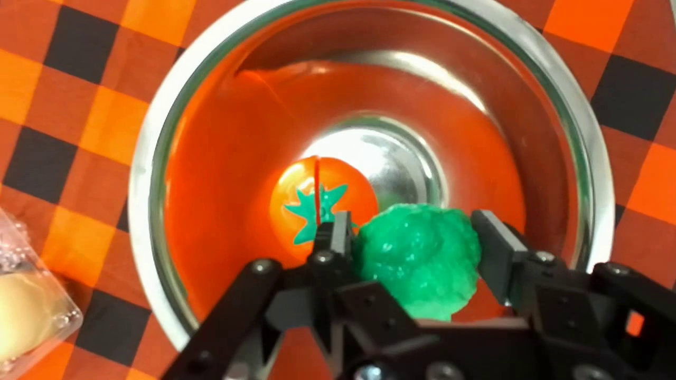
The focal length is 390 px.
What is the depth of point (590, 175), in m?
0.153
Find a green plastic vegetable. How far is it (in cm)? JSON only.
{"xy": [420, 263], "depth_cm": 13.4}
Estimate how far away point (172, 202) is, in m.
0.178
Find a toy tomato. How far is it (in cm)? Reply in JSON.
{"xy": [330, 198], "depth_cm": 21.0}
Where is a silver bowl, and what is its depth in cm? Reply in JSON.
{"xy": [599, 211], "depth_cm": 15.2}
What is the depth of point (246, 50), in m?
0.173
